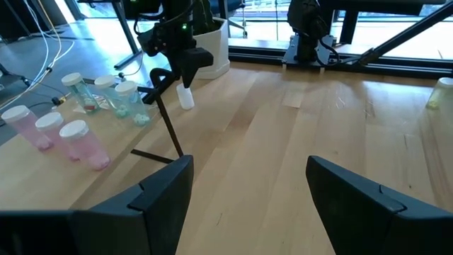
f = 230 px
### If you cut the picture in two and binned the half with the pink bottle at [21, 119], which half, left or right, did you bin?
left

### Sharing only one half of the picture, right or left, which half would mostly show the white cap at [51, 120]?
left

